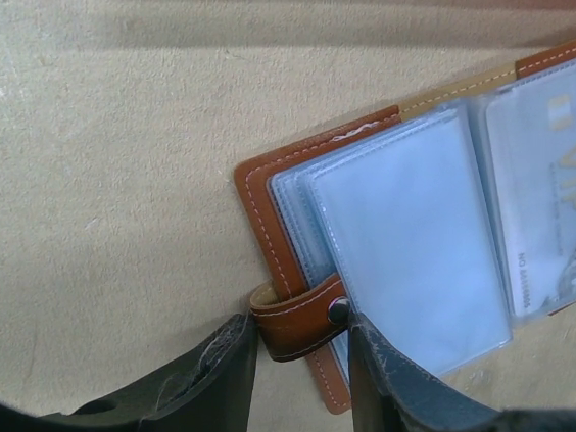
Find: distance between gripper tips and the card holder at (343,193). I need it in m. Format: JSON
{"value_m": 0.046}
i need the depth for the pale VIP credit card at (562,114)
I need it in m. Format: JSON
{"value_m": 0.152}
What direction, left or right, puts the gripper in line with the pale VIP credit card? Format: JSON
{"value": "right"}
